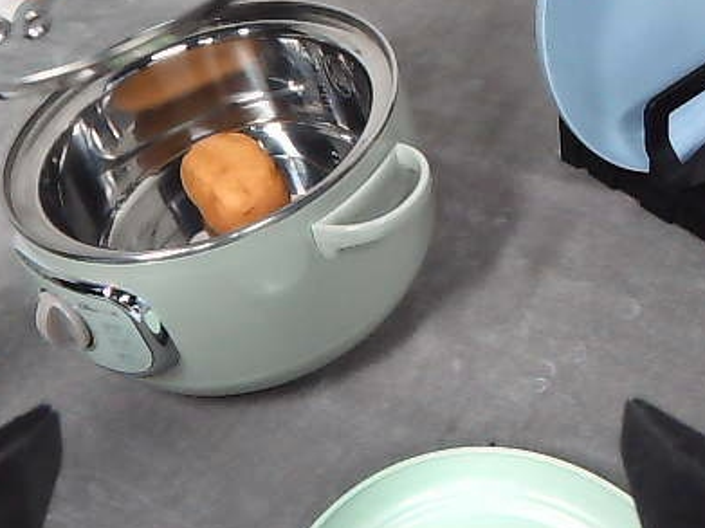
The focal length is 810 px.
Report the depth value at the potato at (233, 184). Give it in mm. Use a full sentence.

The potato at (233, 184) is at a depth of 481 mm.

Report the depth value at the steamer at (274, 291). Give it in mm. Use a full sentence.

The steamer at (274, 291) is at a depth of 415 mm.

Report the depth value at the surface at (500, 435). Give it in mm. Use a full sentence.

The surface at (500, 435) is at a depth of 440 mm.

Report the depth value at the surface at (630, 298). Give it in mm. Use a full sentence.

The surface at (630, 298) is at a depth of 481 mm.

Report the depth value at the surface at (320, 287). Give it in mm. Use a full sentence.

The surface at (320, 287) is at a depth of 425 mm.

